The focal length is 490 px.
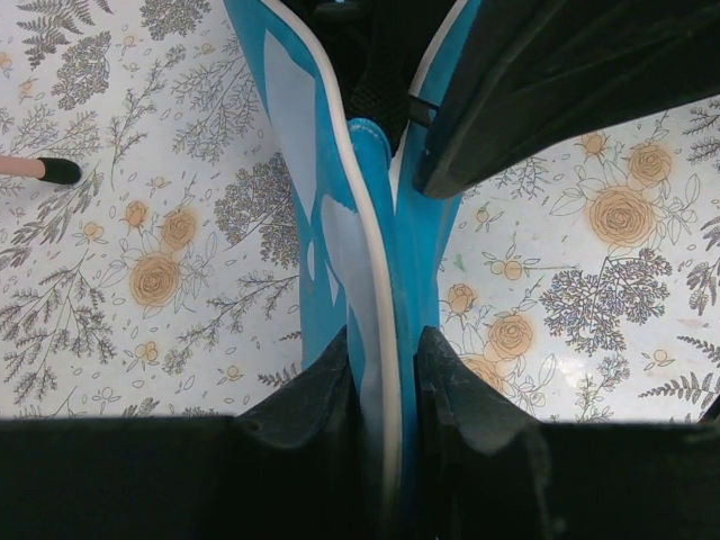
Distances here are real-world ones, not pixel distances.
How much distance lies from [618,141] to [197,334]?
0.317m

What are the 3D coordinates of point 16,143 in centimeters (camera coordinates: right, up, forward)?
(-28.2, 10.4, 42.1)

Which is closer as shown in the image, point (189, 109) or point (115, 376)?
point (115, 376)

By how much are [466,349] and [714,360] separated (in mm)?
148

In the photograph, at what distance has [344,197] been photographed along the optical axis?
0.092 m

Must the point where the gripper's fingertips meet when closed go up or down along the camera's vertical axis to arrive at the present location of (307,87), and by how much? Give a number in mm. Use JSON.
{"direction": "up", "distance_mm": 62}

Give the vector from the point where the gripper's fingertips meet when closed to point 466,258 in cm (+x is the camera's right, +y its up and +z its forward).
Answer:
(6.0, 2.8, 16.8)

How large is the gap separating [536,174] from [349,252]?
26.3cm

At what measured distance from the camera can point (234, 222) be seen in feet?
1.181

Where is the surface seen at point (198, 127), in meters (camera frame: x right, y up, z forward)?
(-0.124, 0.110, 0.385)

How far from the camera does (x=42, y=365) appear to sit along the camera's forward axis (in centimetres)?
37.0

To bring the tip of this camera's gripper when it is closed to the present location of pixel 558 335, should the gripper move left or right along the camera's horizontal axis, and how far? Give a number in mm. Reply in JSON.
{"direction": "right", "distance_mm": 114}

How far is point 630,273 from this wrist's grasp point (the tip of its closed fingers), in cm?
21.4

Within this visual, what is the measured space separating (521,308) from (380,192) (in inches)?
9.13

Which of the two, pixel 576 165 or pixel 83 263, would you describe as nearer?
pixel 576 165

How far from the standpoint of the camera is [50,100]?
42.4 cm

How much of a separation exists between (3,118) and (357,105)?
1.481ft

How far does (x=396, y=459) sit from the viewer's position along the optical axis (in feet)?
0.272

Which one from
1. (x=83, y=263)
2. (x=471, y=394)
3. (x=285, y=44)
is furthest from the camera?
(x=83, y=263)

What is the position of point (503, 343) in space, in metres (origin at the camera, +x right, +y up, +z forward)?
(0.091, -0.047, 0.299)

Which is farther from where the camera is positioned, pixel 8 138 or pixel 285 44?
pixel 8 138

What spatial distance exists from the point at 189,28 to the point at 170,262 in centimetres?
19.8

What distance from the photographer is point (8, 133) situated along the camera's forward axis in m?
0.426

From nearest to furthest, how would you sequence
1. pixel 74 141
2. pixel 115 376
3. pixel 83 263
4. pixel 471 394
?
pixel 471 394, pixel 115 376, pixel 83 263, pixel 74 141

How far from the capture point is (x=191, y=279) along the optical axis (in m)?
0.358

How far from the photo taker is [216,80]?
0.392 m

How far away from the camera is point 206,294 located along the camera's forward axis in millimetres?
353
